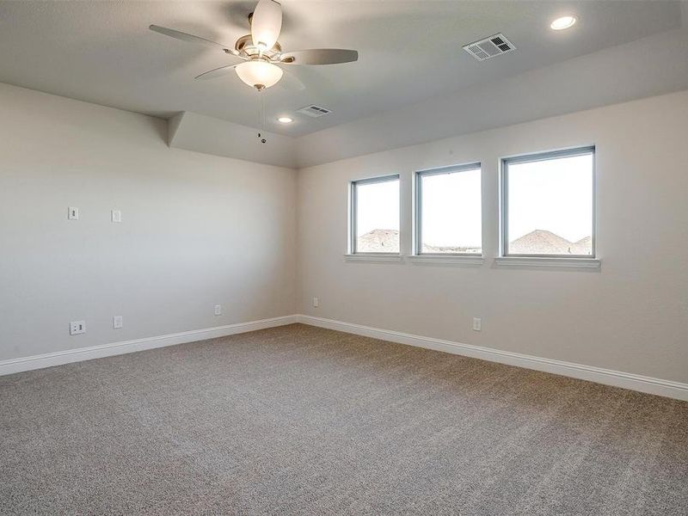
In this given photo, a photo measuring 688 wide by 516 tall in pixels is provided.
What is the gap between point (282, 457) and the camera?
2.25 m

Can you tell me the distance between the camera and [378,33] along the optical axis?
272 cm

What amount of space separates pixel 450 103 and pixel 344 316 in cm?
309

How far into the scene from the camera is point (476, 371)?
3701 millimetres

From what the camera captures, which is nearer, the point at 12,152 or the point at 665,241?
the point at 665,241

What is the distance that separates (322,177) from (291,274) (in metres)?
1.58

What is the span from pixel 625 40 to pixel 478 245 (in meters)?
2.17

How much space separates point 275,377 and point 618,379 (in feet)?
9.74

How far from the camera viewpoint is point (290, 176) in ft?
20.2

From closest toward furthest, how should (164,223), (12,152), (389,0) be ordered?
(389,0) < (12,152) < (164,223)

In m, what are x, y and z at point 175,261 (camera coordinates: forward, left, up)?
(4.93, 2.07, -0.05)

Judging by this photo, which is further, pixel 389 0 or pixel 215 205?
pixel 215 205

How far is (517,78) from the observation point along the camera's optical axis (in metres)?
3.36

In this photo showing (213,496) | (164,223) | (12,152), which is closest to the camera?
(213,496)

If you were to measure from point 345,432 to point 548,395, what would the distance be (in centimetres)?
172

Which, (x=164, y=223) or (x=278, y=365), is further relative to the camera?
(x=164, y=223)

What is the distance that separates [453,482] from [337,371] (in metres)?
1.92

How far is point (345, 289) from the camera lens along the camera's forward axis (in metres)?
5.56

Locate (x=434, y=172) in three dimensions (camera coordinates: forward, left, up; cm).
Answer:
(470, -110, 103)

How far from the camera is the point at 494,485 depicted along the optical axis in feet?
6.37

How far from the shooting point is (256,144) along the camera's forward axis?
5323 mm

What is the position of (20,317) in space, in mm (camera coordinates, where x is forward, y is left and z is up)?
(3872, 3077, -569)

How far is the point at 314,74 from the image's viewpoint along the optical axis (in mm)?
3385
